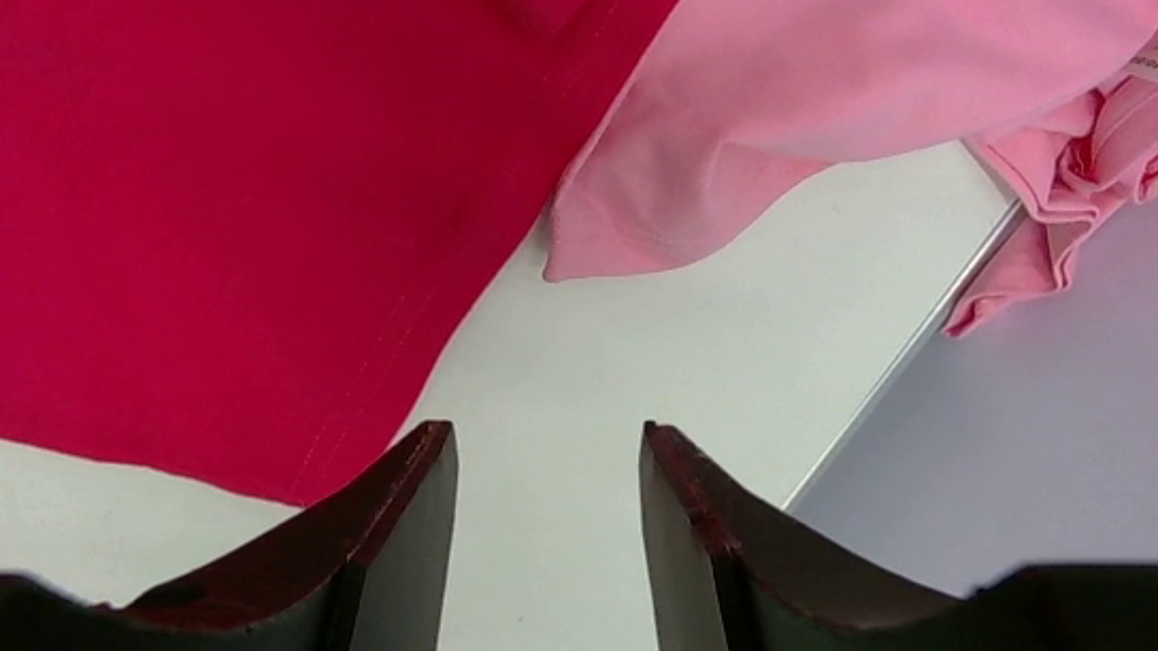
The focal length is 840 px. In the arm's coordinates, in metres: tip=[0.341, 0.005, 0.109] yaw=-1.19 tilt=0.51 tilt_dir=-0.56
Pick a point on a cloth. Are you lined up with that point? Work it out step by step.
Cloth: at (233, 88)
Going straight down, the gripper lands at: (390, 212)
Error right in the image ≈ -0.034 m
Error up in the image ≈ 0.039 m
Image right, in the arm's axes = (cos(yaw), sin(yaw)) = (cos(-1.19), sin(-1.19)) = (0.372, -0.928)
Image up, in the arm's axes = (-sin(yaw), cos(yaw)) = (0.928, 0.372)
Move = error right × image right + error up × image up = -0.034 × (0.372, -0.928) + 0.039 × (0.928, 0.372) = (0.024, 0.046) m
Goal = tip + move = (0.341, 0.005) + (0.024, 0.046) = (0.365, 0.051) m
Length of the move = √(0.024² + 0.046²) = 0.052 m
Lined up (within 0.02 m)? 0.052 ≥ 0.02, so no
